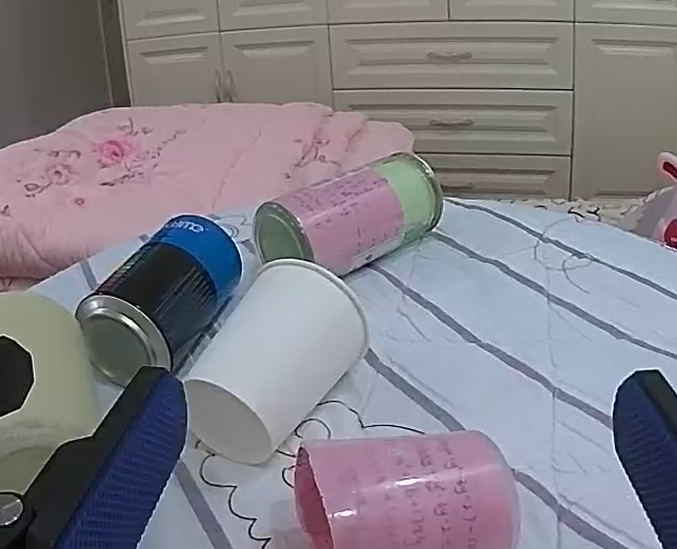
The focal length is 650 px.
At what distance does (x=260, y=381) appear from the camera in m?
0.284

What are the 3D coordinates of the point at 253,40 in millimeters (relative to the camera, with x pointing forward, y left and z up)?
(2105, 301, 790)

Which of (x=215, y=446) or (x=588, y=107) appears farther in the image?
(x=588, y=107)

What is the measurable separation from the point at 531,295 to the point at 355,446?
230 millimetres

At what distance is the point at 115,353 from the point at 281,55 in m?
1.921

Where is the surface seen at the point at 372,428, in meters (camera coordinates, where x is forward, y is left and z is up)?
(0.316, -0.016, -0.077)

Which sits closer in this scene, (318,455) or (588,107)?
(318,455)

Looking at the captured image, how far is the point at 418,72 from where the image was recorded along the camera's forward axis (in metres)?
2.011

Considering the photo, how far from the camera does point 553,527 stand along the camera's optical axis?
24.3cm

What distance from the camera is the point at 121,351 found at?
1.139 ft

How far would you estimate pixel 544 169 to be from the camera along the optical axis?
2.043 m

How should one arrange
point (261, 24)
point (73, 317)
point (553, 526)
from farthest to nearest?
point (261, 24)
point (73, 317)
point (553, 526)

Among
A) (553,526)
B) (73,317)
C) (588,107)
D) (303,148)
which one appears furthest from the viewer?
(588,107)

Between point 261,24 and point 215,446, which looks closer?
point 215,446

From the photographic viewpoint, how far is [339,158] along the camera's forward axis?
143.0cm

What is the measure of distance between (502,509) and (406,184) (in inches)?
11.89

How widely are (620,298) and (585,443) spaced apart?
146 millimetres

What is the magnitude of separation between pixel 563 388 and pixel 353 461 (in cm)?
15.6

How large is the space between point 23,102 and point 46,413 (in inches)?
130.81

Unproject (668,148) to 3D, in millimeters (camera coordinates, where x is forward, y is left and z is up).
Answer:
(1895, -1069, 395)

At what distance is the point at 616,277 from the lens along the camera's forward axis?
0.421 meters

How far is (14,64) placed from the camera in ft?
9.656

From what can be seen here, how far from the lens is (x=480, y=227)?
0.518 meters
